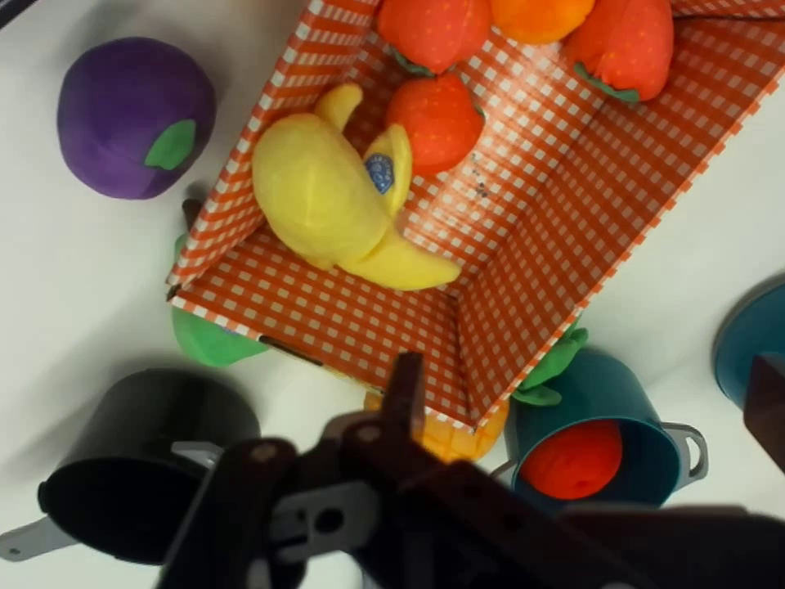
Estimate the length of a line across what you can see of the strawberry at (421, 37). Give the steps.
True size ≈ 5.0 cm
Edges: (383, 37), (487, 37)
Size in pixels = 487 − 383 = 104 px
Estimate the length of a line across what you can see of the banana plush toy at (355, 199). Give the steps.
True size ≈ 7.1 cm
Edges: (274, 231), (411, 177)
Size in pixels = √((411 − 274)² + (231 − 177)²) = 147 px
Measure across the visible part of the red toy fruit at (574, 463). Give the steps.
True size ≈ 6.9 cm
Edges: (529, 482), (621, 444)
Size in pixels = √((621 − 529)² + (482 − 444)²) = 100 px
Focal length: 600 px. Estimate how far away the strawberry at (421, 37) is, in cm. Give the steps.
Distance from the camera = focal length × true size ÷ size in pixels = 600 × 5.0 ÷ 104 = 28.8 cm
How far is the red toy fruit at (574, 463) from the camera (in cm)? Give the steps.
Distance from the camera = focal length × true size ÷ size in pixels = 600 × 6.9 ÷ 100 = 41.4 cm
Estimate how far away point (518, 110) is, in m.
0.346
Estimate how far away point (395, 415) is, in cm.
12.4
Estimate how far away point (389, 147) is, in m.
0.298
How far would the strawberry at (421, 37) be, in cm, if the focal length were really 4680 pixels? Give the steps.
Distance from the camera = focal length × true size ÷ size in pixels = 4680 × 5.0 ÷ 104 = 225.0 cm
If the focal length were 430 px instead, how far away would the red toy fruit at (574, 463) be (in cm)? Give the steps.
Distance from the camera = focal length × true size ÷ size in pixels = 430 × 6.9 ÷ 100 = 29.7 cm
